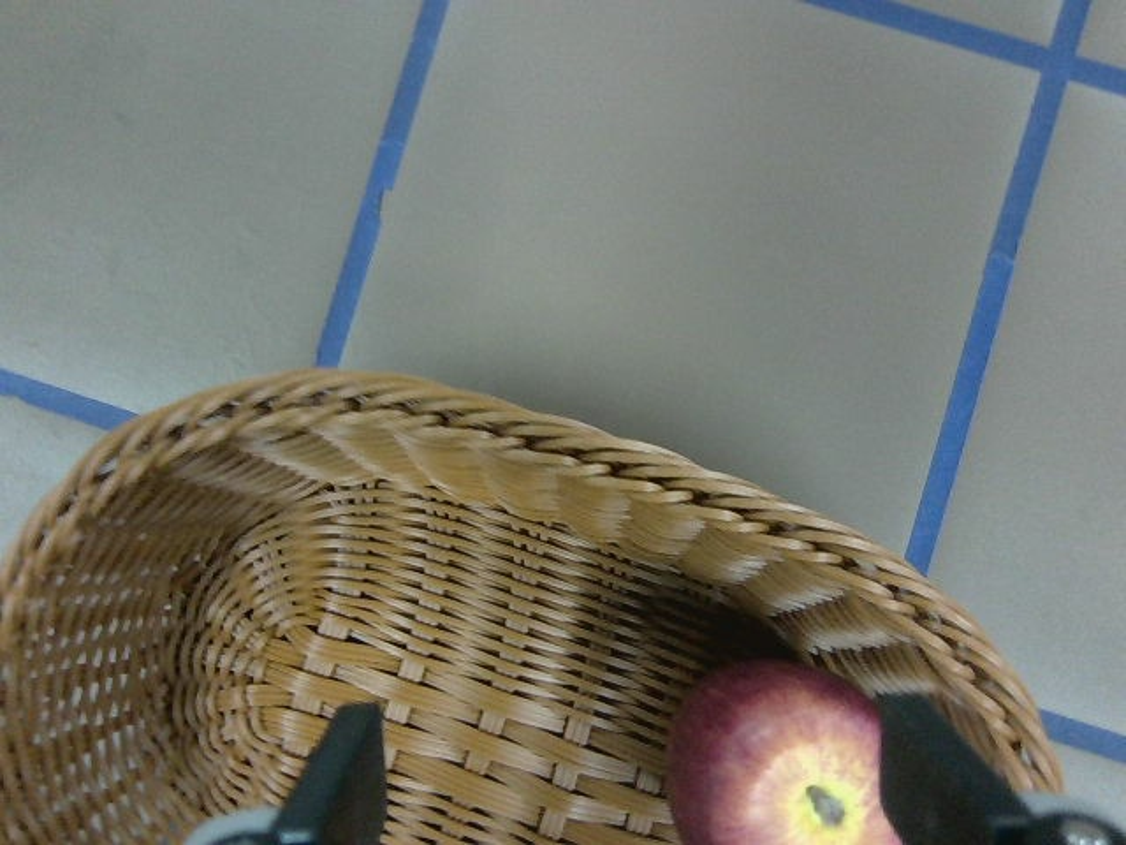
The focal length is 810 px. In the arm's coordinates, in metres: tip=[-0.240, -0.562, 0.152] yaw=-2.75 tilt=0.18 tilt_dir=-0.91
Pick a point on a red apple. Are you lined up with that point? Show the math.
Red apple: at (776, 738)
Where the gripper would land: (620, 614)
Error right in the picture ≈ 0.046 m
Error up in the picture ≈ -0.031 m
Picture right, in the arm's axes = (cos(yaw), sin(yaw)) = (cos(-2.75), sin(-2.75)) = (-0.924, -0.382)
Picture up, in the arm's axes = (-sin(yaw), cos(yaw)) = (0.382, -0.924)
Move = error right × picture right + error up × picture up = 0.046 × (-0.924, -0.382) + (-0.031) × (0.382, -0.924) = (-0.054, 0.011) m
Goal = tip + move = (-0.240, -0.562) + (-0.054, 0.011) = (-0.294, -0.551) m
Length of the move = √((-0.054)² + 0.011²) = 0.055 m
Lined up (within 0.02 m)? 0.055 ≥ 0.02, so no
